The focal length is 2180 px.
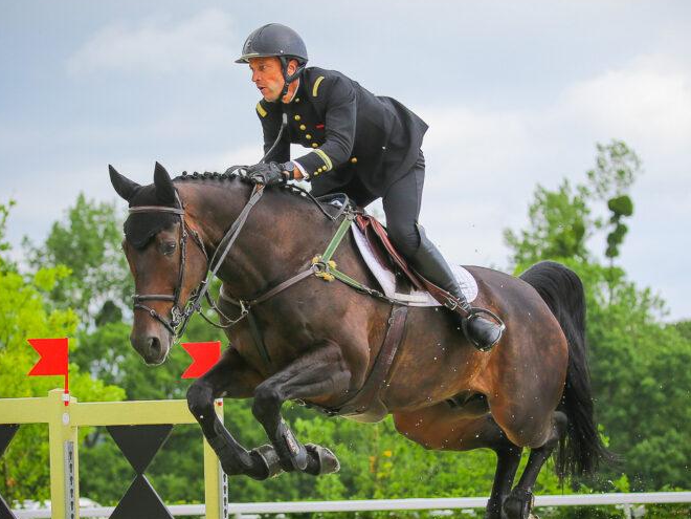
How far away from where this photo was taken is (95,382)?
100 ft

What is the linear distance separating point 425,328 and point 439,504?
9.02 metres

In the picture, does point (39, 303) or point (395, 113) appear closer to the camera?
point (395, 113)

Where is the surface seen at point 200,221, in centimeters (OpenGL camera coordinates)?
(-59, 15, -881)

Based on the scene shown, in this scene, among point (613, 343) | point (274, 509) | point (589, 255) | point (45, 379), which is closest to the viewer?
point (274, 509)

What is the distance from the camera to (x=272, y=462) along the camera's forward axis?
9131 millimetres

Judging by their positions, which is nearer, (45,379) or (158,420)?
(158,420)

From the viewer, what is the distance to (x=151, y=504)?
11.5m

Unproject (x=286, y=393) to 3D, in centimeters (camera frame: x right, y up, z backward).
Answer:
(-23, -53, -856)

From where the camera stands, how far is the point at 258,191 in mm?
9188

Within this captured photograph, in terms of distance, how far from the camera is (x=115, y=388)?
30.8 m

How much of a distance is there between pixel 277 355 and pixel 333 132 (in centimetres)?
101

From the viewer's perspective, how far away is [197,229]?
343 inches

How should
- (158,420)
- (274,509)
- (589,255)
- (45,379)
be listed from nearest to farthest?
(158,420), (274,509), (45,379), (589,255)

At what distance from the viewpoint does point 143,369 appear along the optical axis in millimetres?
55801

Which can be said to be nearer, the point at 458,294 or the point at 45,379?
the point at 458,294

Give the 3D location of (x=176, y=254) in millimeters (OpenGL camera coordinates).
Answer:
(-656, 20, -8447)

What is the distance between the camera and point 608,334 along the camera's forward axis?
152 feet

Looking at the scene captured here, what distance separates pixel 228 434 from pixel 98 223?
61.6m

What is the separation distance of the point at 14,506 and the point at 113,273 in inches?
1696

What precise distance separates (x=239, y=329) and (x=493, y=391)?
254 cm

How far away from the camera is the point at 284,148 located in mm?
10244

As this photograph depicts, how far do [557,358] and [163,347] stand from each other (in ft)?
14.5
